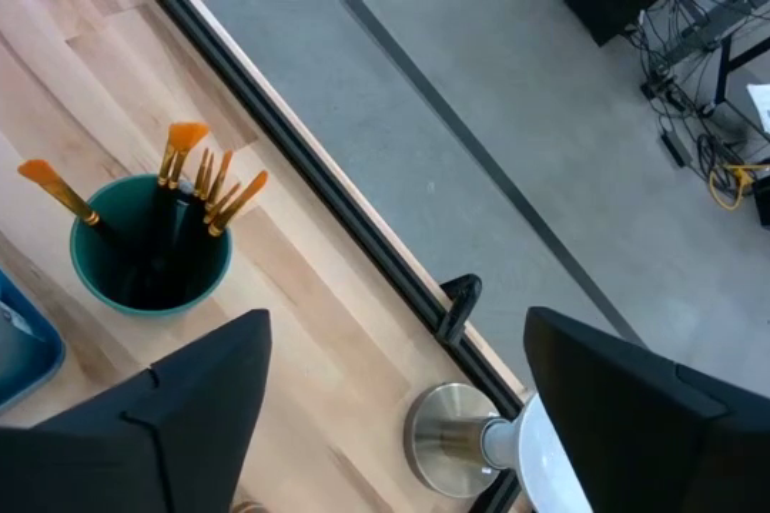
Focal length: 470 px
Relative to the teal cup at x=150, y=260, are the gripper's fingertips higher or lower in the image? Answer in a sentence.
In the image, the gripper's fingertips appear lower than the teal cup at x=150, y=260.
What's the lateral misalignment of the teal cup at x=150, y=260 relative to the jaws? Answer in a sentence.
It's 16.0 cm left.
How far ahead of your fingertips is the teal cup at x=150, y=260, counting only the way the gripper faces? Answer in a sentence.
That'd be 20.1 cm.
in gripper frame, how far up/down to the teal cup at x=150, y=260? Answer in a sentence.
It's 6.1 cm down in the gripper's frame.
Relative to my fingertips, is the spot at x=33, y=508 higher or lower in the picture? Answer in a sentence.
The spot at x=33, y=508 is lower in the picture.
